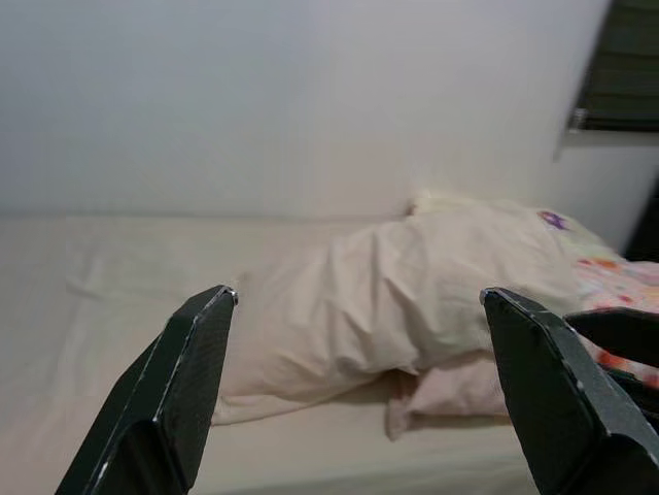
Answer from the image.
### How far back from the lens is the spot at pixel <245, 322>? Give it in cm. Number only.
66.1

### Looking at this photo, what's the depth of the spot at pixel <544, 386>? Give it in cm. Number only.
8.1

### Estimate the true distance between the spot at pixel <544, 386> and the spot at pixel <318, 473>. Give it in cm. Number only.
56.8

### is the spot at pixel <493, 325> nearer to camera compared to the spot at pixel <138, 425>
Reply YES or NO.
NO

